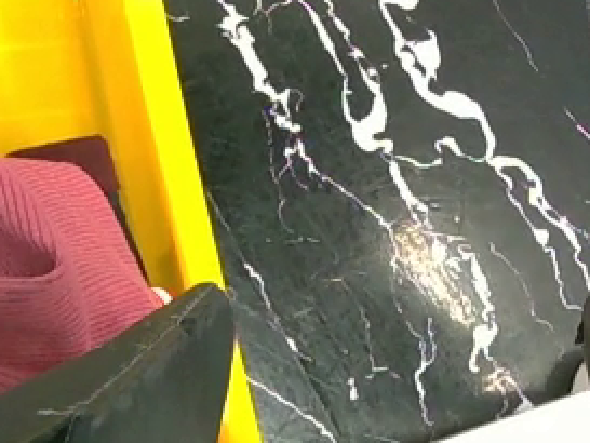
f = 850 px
The distance from the camera to the surface at x=204, y=137 is 339 millimeters.
The distance from the camera to the surface at x=299, y=264 is 337 millimeters.
The distance from the camera to the surface at x=5, y=353 is 199 millimeters.
The distance from the camera to the surface at x=284, y=377 is 324 millimeters.
